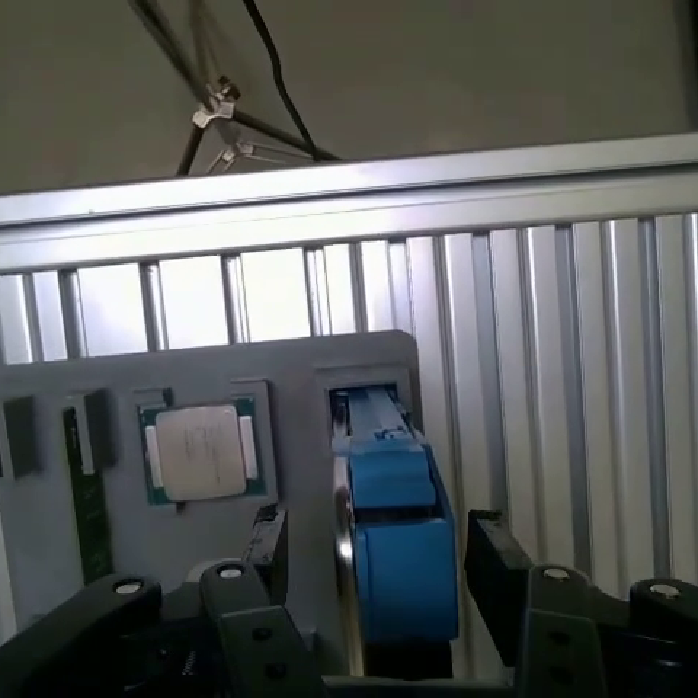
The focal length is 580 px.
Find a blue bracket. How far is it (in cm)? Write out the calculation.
Pixel: (406, 534)
Edges: (356, 521), (448, 507)
Span in the image = sqrt((448 - 356)^2 + (521 - 507)^2) = 93 px
Real span: about 2.1 cm
Distance = focal length * real span / span in the image = 580 * 2.1 / 93 = 13.1 cm
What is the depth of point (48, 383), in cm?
26.6
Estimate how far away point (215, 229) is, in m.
0.27
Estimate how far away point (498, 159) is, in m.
0.27
